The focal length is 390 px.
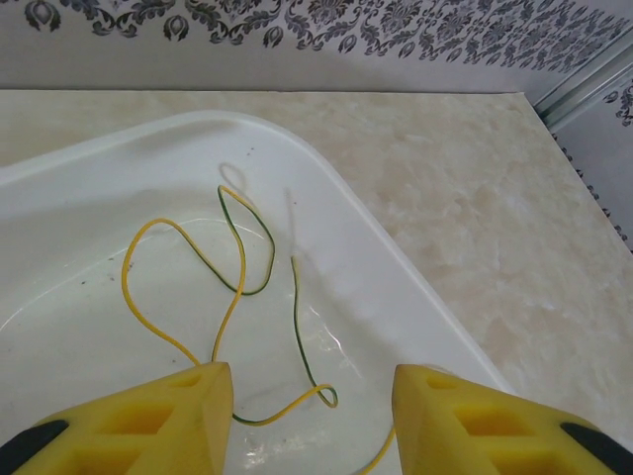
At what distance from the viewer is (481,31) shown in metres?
0.32

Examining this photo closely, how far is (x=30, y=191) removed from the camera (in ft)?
0.41

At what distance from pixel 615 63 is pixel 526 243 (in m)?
0.28

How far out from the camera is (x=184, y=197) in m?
0.19

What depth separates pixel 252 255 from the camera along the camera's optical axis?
20.8cm

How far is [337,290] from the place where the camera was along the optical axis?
20.0cm

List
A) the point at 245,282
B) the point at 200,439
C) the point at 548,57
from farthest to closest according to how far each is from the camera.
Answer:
the point at 548,57, the point at 245,282, the point at 200,439

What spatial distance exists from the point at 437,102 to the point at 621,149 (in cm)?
27.5

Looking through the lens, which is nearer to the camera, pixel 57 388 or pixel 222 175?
pixel 57 388

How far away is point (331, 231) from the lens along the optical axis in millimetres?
184

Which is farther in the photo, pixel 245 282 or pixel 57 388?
pixel 245 282

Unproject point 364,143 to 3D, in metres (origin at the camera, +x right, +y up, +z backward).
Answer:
(0.041, 0.073, -0.293)

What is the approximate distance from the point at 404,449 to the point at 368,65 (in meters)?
0.28

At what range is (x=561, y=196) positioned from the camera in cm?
38.9

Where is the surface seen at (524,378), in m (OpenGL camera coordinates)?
(0.145, -0.093, -0.259)

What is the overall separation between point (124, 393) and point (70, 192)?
93mm

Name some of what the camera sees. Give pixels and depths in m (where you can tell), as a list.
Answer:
- white tray [376,288]: 0.182 m
- yellow wire [243,259]

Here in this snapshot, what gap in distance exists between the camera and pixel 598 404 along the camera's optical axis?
0.28 m
